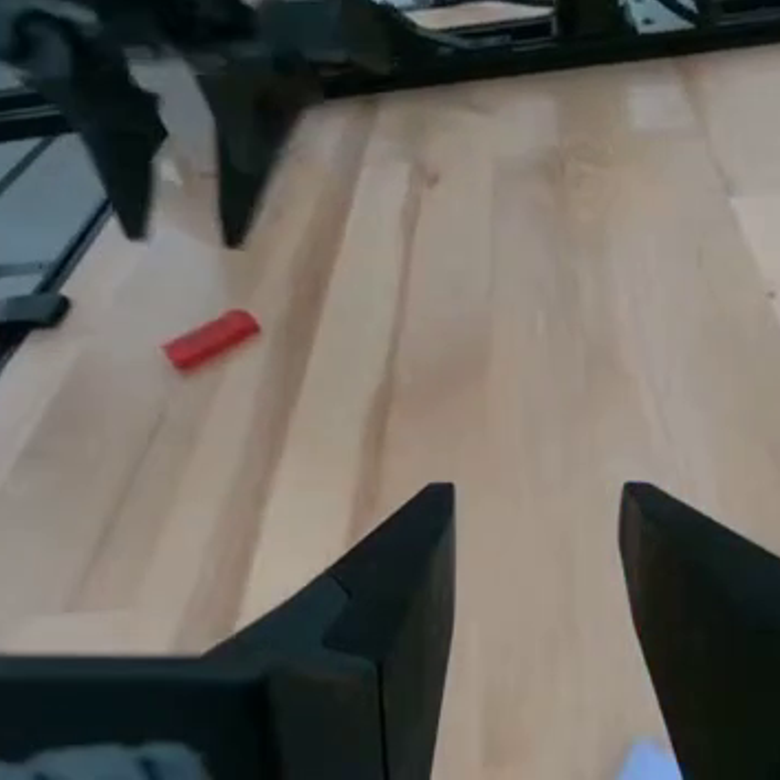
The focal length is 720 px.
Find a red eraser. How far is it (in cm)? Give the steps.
Location: (192, 349)
Endpoints: (171, 360), (253, 319)
Apparent size = √((253 − 171)² + (360 − 319)²) = 92 px
Physical size ≈ 4.8 cm
Depth = focal length × physical size ÷ apparent size = 720 × 4.8 ÷ 92 = 37.6 cm
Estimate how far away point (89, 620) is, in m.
0.279
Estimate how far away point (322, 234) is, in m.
0.452
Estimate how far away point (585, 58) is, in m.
0.566
